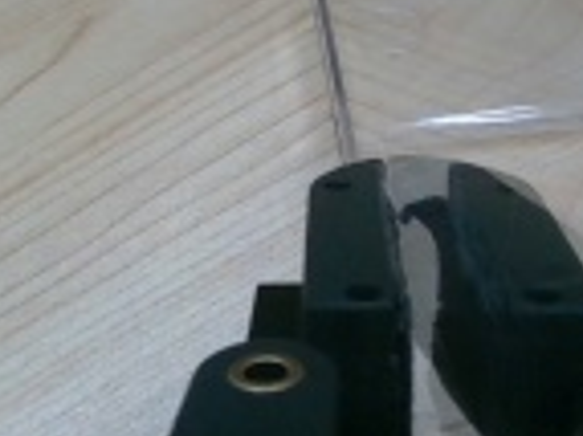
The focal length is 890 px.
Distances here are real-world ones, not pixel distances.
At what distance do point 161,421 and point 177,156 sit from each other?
0.054 metres

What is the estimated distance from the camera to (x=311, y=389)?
7.1 centimetres

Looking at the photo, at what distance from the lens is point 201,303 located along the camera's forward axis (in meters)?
0.150

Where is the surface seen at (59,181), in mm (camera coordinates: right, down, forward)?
(-42, -7, 168)

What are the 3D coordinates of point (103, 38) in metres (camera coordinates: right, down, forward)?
(-0.039, -0.037, 0.192)

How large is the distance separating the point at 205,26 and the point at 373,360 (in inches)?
4.96

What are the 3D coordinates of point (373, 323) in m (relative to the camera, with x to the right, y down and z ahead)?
(0.008, 0.010, 0.081)

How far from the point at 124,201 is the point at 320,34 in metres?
0.056

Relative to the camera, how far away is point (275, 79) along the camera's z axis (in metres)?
0.181

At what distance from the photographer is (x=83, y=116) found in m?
0.179

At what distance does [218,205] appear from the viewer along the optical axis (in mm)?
163

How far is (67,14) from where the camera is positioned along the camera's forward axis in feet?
0.649

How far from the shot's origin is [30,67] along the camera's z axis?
0.188 meters

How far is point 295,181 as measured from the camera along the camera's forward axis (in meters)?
0.164

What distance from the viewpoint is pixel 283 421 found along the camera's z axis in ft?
0.223
